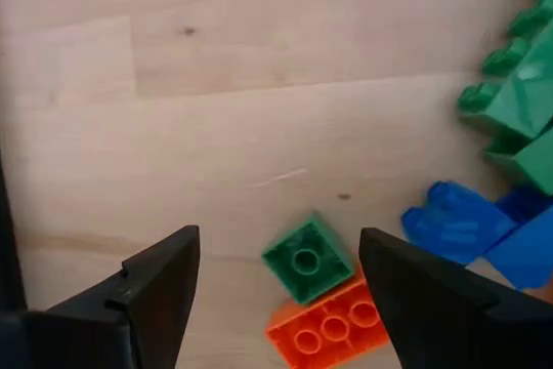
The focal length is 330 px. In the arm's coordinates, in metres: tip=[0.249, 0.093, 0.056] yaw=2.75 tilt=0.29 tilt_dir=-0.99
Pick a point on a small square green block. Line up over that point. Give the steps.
Small square green block: pixel (305, 260)
Where the gripper would land: (299, 199)
Error right in the image ≈ 0.005 m
Error up in the image ≈ -0.026 m
Image right, in the arm's axes = (cos(yaw), sin(yaw)) = (cos(2.75), sin(2.75)) = (-0.924, 0.382)
Image up, in the arm's axes = (-sin(yaw), cos(yaw)) = (-0.382, -0.924)
Move = error right * image right + error up * image up = 0.005 * (-0.924, 0.382) + (-0.026) * (-0.382, -0.924) = (0.005, 0.026) m
New position = tip + move = (0.249, 0.093) + (0.005, 0.026) = (0.254, 0.119) m
Distance to move = sqrt(0.005^2 + 0.026^2) = 0.026 m
Lined up already (within 0.02 m)? 0.026 >= 0.02, so no
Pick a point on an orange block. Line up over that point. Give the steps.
Orange block: pixel (327, 323)
Where the gripper would land: (299, 199)
Error right in the image ≈ 0.018 m
Error up in the image ≈ -0.056 m
Image right, in the arm's axes = (cos(yaw), sin(yaw)) = (cos(2.75), sin(2.75)) = (-0.924, 0.382)
Image up, in the arm's axes = (-sin(yaw), cos(yaw)) = (-0.382, -0.924)
Move = error right * image right + error up * image up = 0.018 * (-0.924, 0.382) + (-0.056) * (-0.382, -0.924) = (0.005, 0.059) m
New position = tip + move = (0.249, 0.093) + (0.005, 0.059) = (0.254, 0.152) m
Distance to move = sqrt(0.005^2 + 0.059^2) = 0.059 m
Lined up already (within 0.02 m)? 0.059 >= 0.02, so no
